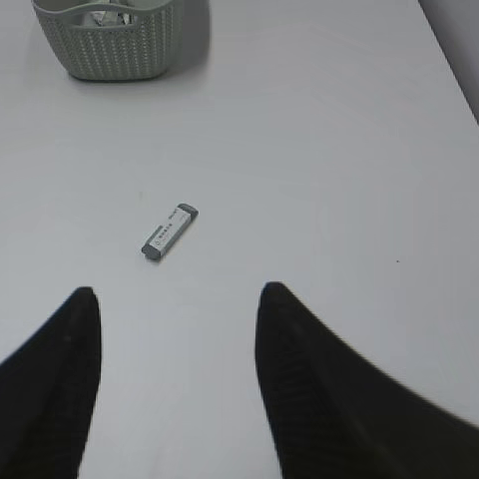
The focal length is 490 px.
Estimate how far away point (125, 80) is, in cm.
53.5
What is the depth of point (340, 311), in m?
0.370
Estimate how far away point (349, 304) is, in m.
0.373
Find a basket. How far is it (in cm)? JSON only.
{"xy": [137, 50], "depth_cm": 49.1}
